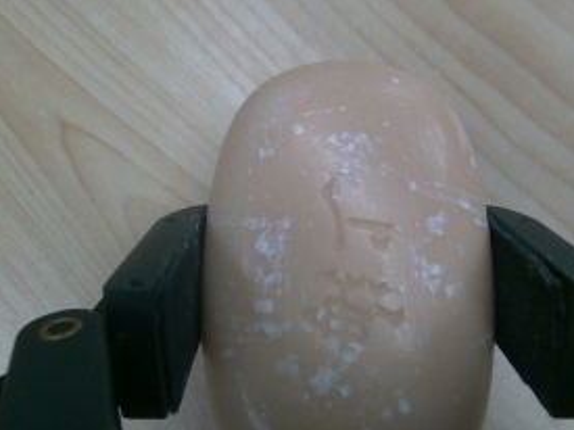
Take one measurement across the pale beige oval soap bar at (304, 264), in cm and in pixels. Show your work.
Physical size ≈ 4.8 cm
Opposite edges: (205, 264), (489, 264)
Apparent size = 489 - 205 = 284 px
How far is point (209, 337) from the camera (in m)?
0.07
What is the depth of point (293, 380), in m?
0.07
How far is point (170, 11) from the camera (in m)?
0.14
